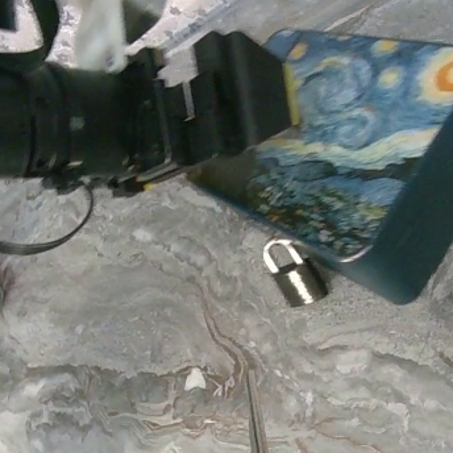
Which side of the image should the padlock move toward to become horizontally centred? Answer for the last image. Left
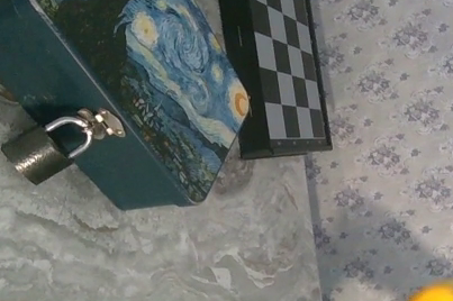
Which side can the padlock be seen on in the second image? Left
